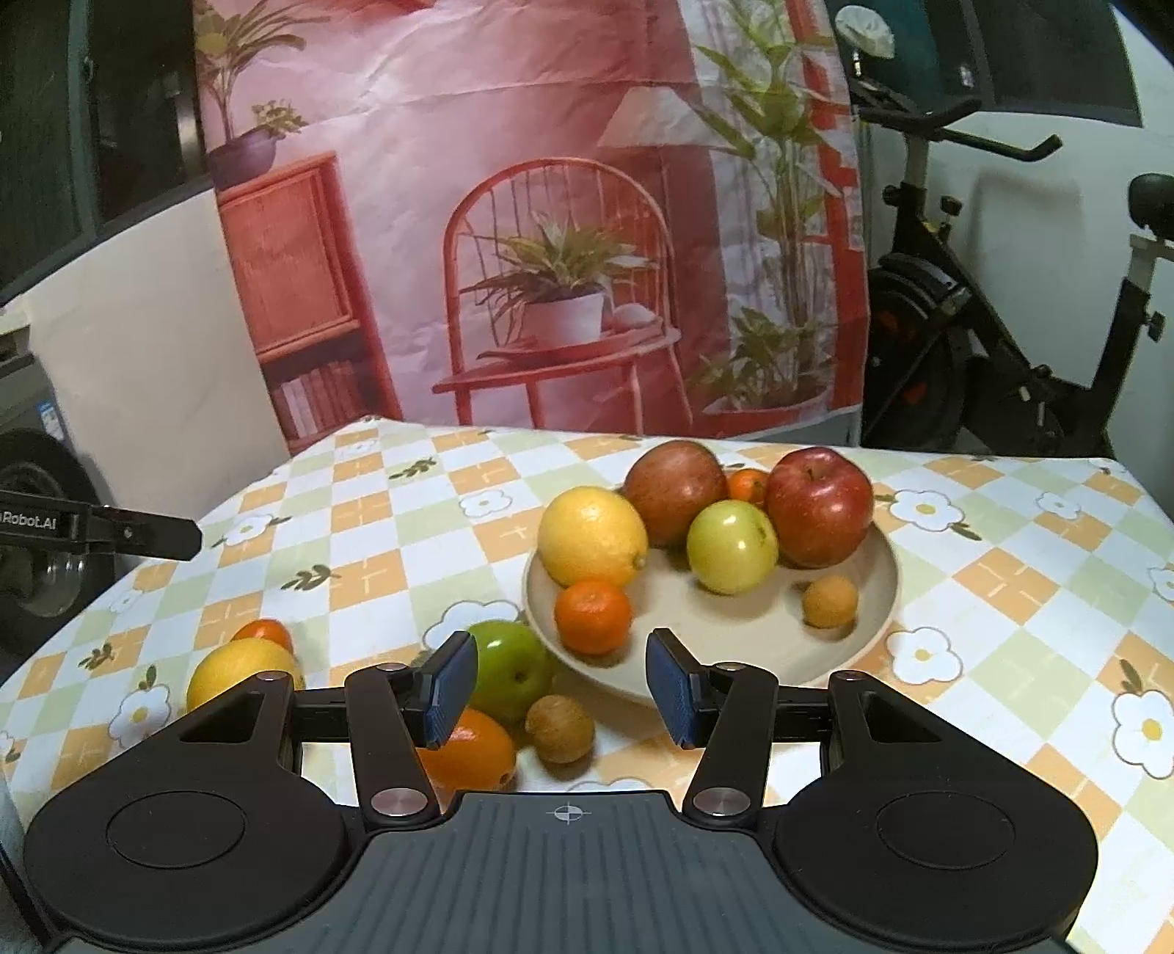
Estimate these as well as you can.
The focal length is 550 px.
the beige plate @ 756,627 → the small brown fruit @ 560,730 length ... 4.5 in.
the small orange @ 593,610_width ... 1.4 in.
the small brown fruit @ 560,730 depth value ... 7.9 in.
